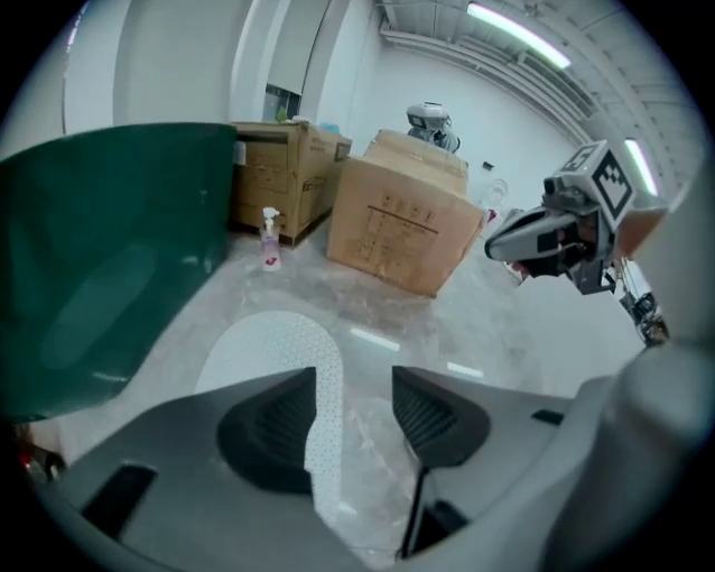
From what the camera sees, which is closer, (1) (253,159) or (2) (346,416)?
(2) (346,416)

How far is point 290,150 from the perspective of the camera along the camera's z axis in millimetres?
469

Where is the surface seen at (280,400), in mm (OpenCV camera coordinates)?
(-35, 53, 65)

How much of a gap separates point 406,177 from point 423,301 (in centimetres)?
51.6

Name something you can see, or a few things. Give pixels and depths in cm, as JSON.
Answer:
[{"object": "mat", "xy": [262, 342], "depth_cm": 43.0}]

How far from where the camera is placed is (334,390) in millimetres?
392

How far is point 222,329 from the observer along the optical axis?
41.7 cm

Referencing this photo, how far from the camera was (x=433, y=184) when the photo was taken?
0.480 metres

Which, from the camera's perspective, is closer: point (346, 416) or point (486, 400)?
point (486, 400)

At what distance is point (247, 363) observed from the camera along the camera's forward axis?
0.375m

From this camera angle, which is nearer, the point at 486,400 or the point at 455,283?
the point at 486,400

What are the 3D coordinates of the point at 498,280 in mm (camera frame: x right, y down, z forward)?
(1191, -44, 1193)

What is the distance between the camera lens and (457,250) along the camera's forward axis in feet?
1.946

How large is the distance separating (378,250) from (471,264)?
1025mm

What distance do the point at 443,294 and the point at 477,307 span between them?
0.790ft

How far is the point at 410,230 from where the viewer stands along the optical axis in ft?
1.950

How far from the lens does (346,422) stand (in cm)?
34.4

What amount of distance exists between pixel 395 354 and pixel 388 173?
0.596m
